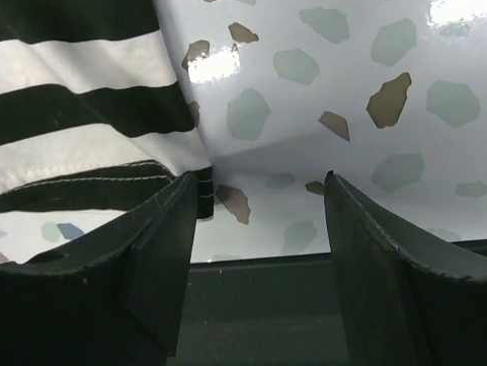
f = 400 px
Distance of the hem at 85,176 from the gripper fingertips?
1: 7.5 centimetres 2: 4.0 centimetres
Answer:
1
